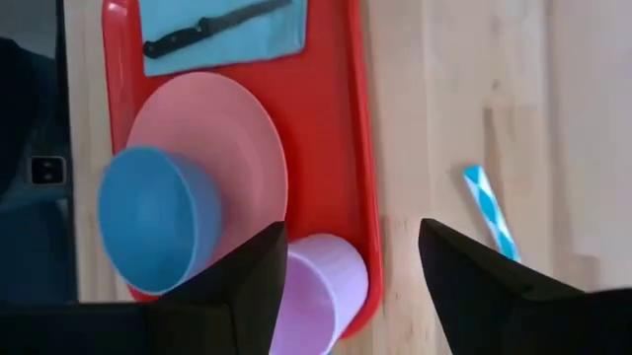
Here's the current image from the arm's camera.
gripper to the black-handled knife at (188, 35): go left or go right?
left
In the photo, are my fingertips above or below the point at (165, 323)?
above
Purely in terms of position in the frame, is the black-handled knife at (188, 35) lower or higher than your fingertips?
higher
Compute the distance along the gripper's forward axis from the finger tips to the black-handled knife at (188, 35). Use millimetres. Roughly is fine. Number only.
316
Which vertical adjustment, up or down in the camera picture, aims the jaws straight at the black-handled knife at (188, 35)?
up
